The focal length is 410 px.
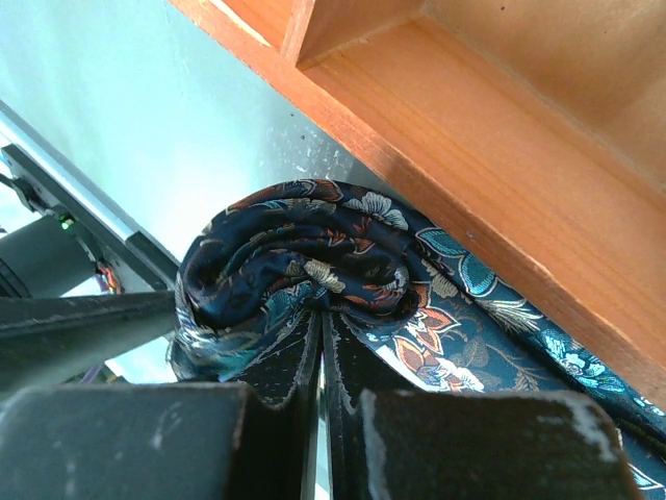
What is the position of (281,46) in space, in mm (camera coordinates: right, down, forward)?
(-8, -34, 66)

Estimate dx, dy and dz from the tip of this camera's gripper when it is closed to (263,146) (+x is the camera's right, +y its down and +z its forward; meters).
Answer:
(-0.023, -0.061, 0.007)

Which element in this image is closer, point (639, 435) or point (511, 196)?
point (511, 196)

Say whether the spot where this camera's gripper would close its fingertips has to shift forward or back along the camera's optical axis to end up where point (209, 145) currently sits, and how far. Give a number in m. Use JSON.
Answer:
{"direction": "forward", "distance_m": 0.028}

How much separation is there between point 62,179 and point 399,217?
0.309 m

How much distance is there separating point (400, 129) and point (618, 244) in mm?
42

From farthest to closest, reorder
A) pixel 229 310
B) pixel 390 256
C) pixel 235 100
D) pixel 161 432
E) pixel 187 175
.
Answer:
pixel 187 175 → pixel 235 100 → pixel 390 256 → pixel 229 310 → pixel 161 432

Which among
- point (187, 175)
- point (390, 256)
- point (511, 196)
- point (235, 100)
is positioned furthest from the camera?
point (187, 175)

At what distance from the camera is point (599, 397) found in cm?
11.7

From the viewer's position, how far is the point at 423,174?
6.2 centimetres

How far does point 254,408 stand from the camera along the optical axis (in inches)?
1.32

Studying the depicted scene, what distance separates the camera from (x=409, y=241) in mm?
130

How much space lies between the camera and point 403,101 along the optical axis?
69 mm

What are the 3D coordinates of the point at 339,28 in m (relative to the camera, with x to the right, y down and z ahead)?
(0.001, -0.037, 0.067)

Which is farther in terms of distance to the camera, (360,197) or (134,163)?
(134,163)

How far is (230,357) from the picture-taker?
11.3 centimetres

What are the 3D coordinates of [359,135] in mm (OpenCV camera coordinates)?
(4, -19, 65)

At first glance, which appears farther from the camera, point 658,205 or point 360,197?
point 360,197

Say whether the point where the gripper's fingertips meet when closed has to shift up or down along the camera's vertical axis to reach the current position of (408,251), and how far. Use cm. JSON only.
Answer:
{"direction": "up", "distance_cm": 2.1}

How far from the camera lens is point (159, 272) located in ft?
0.965

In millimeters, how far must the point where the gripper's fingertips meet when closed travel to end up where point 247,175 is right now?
67

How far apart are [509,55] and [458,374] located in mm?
97

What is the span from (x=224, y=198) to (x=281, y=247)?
0.286 ft

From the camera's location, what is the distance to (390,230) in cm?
13.0

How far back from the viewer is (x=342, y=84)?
66mm

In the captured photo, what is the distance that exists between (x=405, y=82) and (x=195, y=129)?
12.9cm

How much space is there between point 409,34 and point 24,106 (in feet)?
1.025
